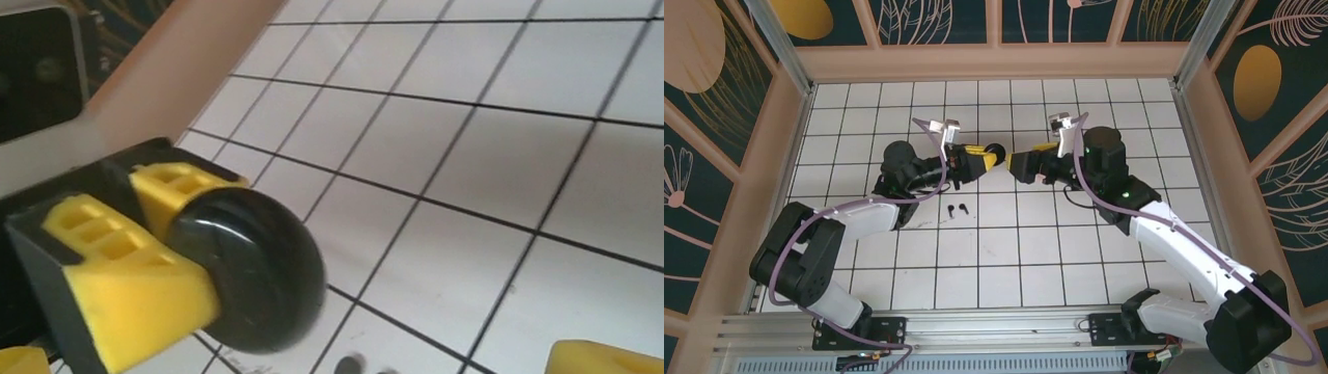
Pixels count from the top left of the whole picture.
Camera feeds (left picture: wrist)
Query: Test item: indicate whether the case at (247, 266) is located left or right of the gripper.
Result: Left.
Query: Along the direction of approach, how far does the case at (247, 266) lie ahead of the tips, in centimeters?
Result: ~3.9 centimeters.
